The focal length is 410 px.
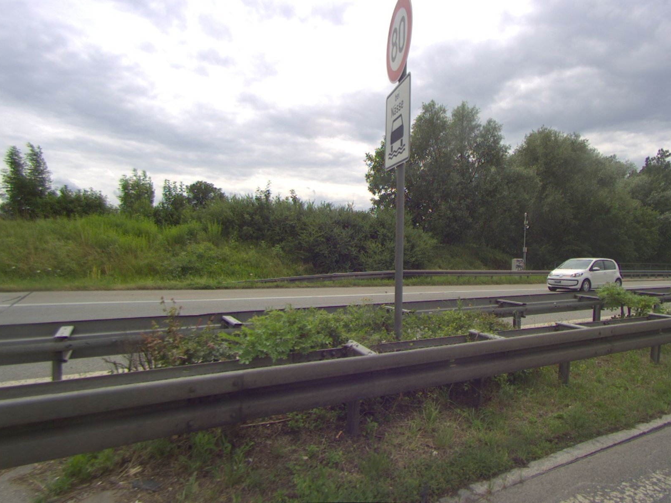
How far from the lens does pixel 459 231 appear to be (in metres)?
32.8

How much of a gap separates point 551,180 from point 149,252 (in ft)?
116

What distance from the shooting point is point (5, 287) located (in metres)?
12.9

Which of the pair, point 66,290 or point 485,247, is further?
point 485,247

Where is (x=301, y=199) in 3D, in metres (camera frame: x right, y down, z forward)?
(-2.08, -3.05, 25.53)

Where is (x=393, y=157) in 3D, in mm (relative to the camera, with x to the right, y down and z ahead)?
(557, -867, 3941)

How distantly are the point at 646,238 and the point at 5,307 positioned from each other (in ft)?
156

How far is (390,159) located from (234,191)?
21959mm

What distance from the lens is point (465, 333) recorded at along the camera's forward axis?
376 centimetres

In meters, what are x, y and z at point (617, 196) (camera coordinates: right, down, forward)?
(29.36, -5.47, 41.65)

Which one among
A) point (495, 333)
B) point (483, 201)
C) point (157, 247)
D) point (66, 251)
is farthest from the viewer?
point (483, 201)

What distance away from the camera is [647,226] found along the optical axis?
4191cm

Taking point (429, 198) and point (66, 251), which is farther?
point (429, 198)

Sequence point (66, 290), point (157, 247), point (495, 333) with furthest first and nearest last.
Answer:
point (157, 247) → point (66, 290) → point (495, 333)

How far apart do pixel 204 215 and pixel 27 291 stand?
39.0 ft

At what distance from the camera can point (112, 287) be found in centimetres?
1411

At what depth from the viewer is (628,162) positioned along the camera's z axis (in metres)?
58.8

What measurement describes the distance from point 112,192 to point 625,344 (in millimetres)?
25712

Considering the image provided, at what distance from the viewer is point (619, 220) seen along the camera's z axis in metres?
35.8

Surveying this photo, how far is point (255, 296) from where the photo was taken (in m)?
12.4

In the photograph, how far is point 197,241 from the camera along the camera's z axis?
2114 cm

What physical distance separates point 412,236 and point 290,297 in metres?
18.5
